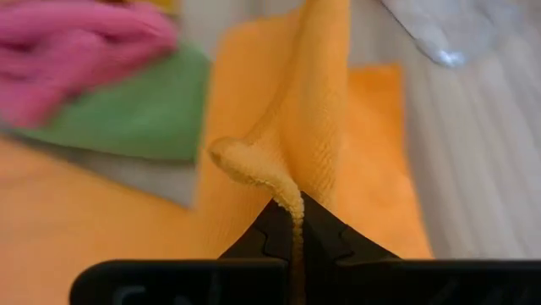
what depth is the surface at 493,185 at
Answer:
0.233 m
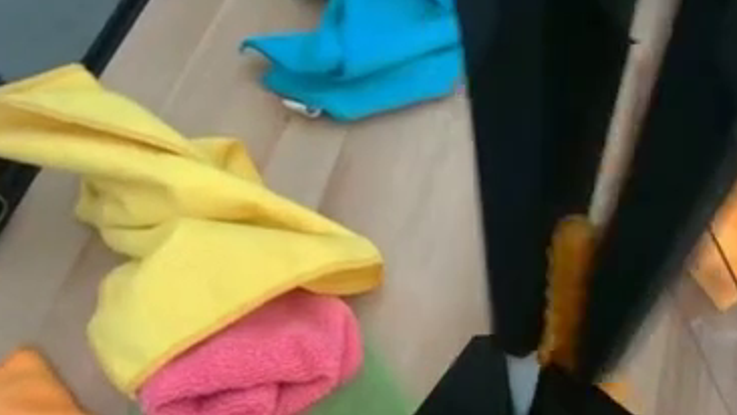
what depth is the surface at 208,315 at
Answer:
0.347 m
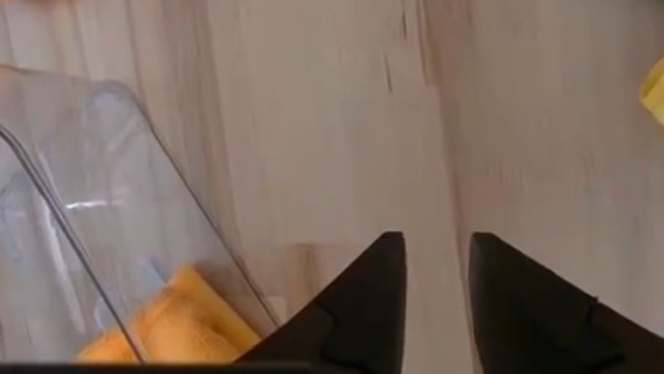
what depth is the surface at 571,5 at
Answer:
0.198 m
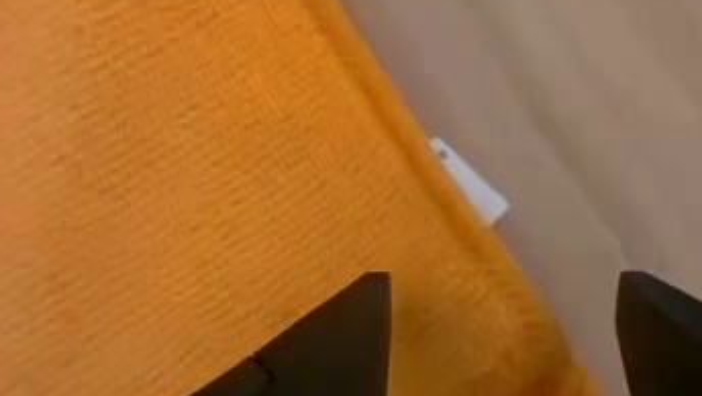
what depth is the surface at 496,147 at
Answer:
0.137 m
